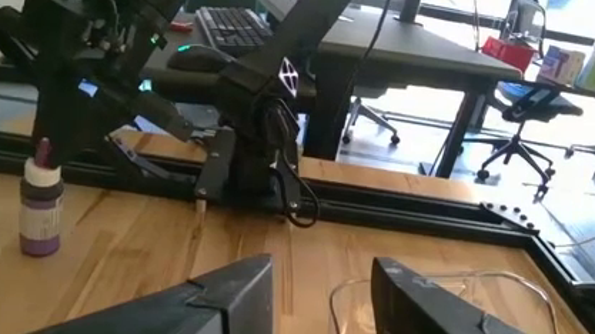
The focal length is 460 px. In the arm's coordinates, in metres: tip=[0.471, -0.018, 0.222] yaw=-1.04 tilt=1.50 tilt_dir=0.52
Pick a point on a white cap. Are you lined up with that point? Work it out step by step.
White cap: pixel (42, 177)
Spot straight below the gripper: below the picture
Error right in the picture ~ -0.202 m
Error up in the picture ~ 0.272 m
Picture right, in the arm's axes = (cos(yaw), sin(yaw)) = (cos(-1.04), sin(-1.04)) = (0.506, -0.862)
Picture up, in the arm's axes = (-sin(yaw), cos(yaw)) = (0.862, 0.506)
Move = error right * picture right + error up * picture up = -0.202 * (0.506, -0.862) + 0.272 * (0.862, 0.506) = (0.132, 0.312) m
Target = tip + move = (0.471, -0.018) + (0.132, 0.312) = (0.603, 0.294) m
Distance to move = sqrt(0.132**2 + 0.312**2) = 0.339 m
Lined up (within 0.02 m)? 0.339 >= 0.02, so no
